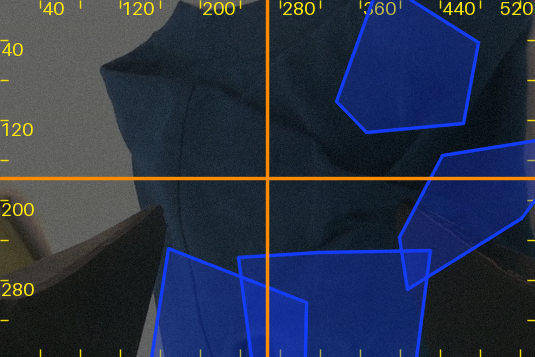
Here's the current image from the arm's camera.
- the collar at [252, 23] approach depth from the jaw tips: 10.6 centimetres
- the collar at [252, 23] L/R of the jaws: Left
